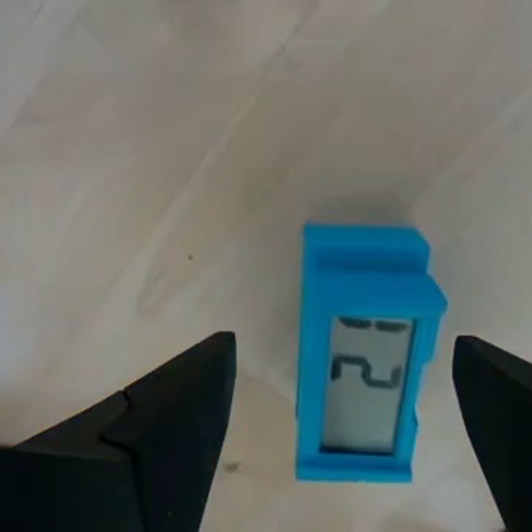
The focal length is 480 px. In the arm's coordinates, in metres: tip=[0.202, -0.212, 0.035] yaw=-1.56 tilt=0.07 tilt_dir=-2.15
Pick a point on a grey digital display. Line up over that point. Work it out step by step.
Grey digital display: pixel (364, 355)
Where the gripper would land: (335, 325)
Error right in the image ≈ 0.009 m
Error up in the image ≈ -0.010 m
Image right, in the arm's axes = (cos(yaw), sin(yaw)) = (cos(-1.56), sin(-1.56)) = (0.011, -1.000)
Image up, in the arm's axes = (-sin(yaw), cos(yaw)) = (1.000, 0.011)
Move = error right × image right + error up × image up = 0.009 × (0.011, -1.000) + (-0.010) × (1.000, 0.011) = (-0.010, -0.009) m
Target = tip + move = (0.202, -0.212) + (-0.010, -0.009) = (0.192, -0.221) m
Length of the move = √((-0.010)² + (-0.009)²) = 0.013 m
Lined up before moving (within 0.02 m)? 0.013 < 0.02, so yes
